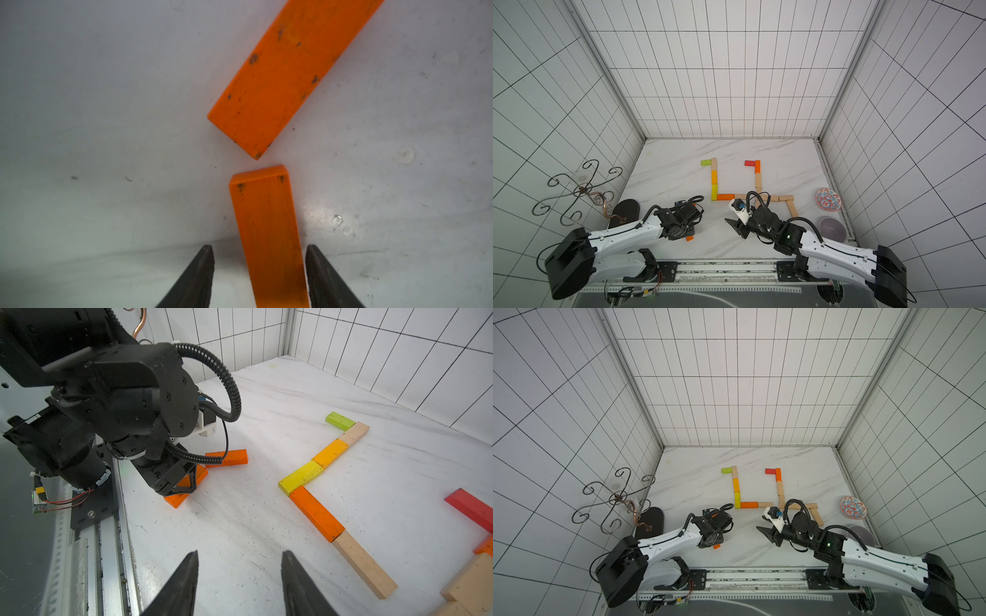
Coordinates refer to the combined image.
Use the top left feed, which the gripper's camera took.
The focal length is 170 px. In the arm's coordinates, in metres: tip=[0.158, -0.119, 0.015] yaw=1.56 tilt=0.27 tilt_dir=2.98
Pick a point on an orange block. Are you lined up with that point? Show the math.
Orange block: pixel (266, 234)
Where the gripper would land: (254, 252)
Gap right in the picture: about 0.006 m
Gap up in the picture: about 0.017 m
Picture right, in the arm's axes = (cos(yaw), sin(yaw)) = (cos(1.56), sin(1.56)) = (0.011, 1.000)
Picture up, in the arm's axes = (-sin(yaw), cos(yaw)) = (-1.000, 0.011)
Move = gap right * picture right + gap up * picture up = 0.006 * (0.011, 1.000) + 0.017 * (-1.000, 0.011) = (-0.017, 0.006) m
New position = tip + move = (0.158, -0.119) + (-0.017, 0.006) = (0.141, -0.113) m
Distance to move = sqrt((-0.017)^2 + 0.006^2) = 0.018 m
Lined up (within 0.02 m)? 0.018 < 0.02, so yes
